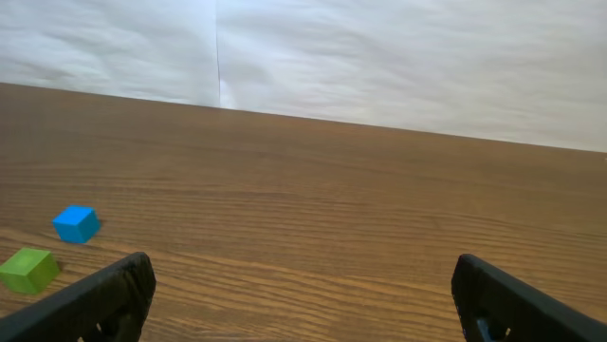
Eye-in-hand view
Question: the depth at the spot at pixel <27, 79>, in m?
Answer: About 0.665 metres.

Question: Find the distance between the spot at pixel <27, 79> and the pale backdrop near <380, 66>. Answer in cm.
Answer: Roughly 74.4 centimetres.

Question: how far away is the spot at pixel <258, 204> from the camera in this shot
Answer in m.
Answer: Looks like 0.395 metres.

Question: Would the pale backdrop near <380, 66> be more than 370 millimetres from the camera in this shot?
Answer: yes

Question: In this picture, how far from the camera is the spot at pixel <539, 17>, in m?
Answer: Close to 0.500 metres.

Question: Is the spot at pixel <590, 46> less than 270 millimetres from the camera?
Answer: no

